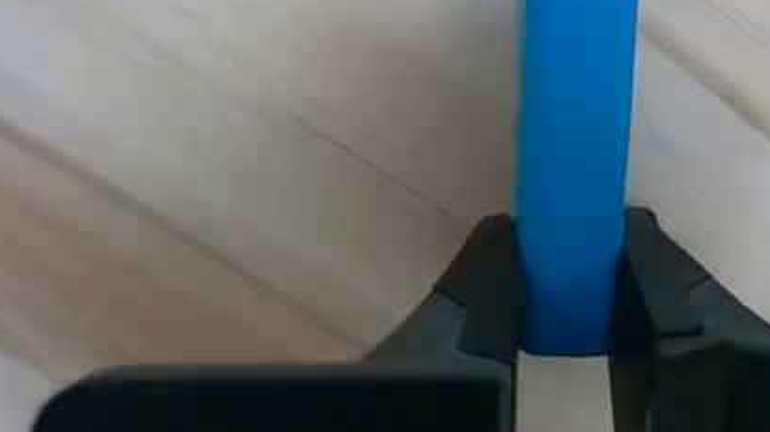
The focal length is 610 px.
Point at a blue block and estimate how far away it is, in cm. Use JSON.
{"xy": [580, 60], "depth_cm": 8.0}
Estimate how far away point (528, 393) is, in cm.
11.2
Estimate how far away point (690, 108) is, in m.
0.10
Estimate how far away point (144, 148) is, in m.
0.10
